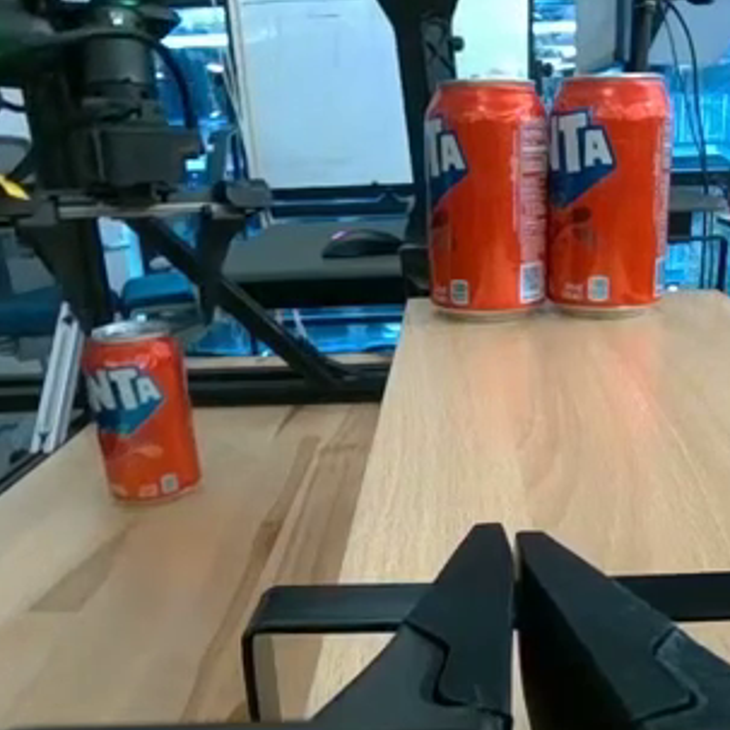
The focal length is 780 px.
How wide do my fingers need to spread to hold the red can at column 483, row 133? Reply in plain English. It measures about 60 mm.
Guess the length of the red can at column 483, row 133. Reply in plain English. It comes to about 119 mm.
